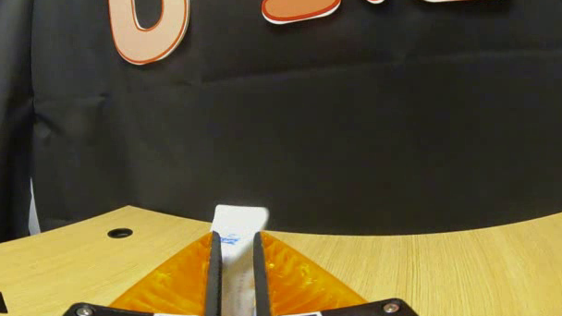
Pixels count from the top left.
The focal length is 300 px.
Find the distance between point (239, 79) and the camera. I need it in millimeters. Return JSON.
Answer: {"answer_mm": 421}
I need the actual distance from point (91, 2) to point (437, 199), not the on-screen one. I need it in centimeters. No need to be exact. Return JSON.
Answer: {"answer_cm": 83}
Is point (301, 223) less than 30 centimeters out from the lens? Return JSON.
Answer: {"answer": false}
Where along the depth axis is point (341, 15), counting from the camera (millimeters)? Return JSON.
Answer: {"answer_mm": 328}
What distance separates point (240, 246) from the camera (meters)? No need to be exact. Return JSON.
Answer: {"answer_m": 0.14}
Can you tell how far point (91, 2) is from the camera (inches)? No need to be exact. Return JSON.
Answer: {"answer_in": 20}
